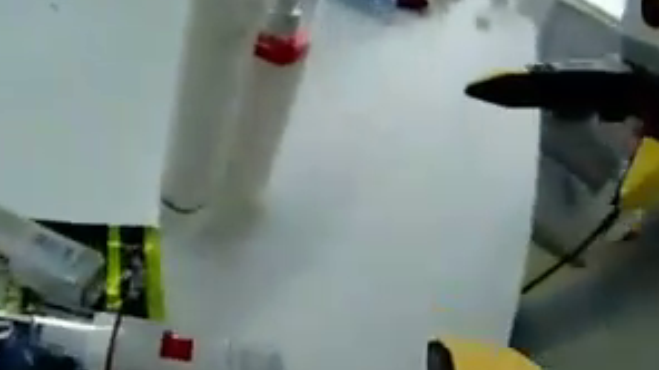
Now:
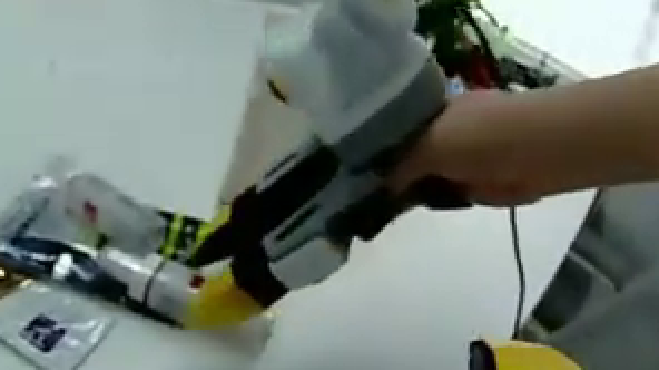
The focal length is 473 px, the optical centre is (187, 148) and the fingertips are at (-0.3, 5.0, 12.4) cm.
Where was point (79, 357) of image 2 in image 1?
out of view
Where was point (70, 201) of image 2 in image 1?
out of view
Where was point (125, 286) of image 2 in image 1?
[76, 360]
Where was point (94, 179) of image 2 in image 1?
out of view
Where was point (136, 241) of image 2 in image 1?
[72, 295]
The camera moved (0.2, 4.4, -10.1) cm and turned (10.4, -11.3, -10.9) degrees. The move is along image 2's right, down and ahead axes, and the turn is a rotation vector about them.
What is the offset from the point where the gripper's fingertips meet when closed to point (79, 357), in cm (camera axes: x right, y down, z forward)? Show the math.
Match in image 1: out of view, so can't triangulate
Depth by eye ≈ 25.2 cm
Right of the camera ≈ -6.4 cm
Down from the camera ≈ 12.2 cm
Offset = (right, down, depth) − fingertips = (-6.4, 12.2, 25.2) − (-0.3, 5.0, 12.4) = (-6.1, 7.2, 12.8) cm
Between the fingers? no
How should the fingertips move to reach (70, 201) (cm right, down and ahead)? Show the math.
Match in image 1: out of view, so can't triangulate
Depth by eye ≈ 36.4 cm
Right of the camera ≈ -9.3 cm
Down from the camera ≈ 4.2 cm
Offset = (right, down, depth) − fingertips = (-9.3, 4.2, 36.4) − (-0.3, 5.0, 12.4) = (-9.0, -0.8, 24.0) cm
Between the fingers? no
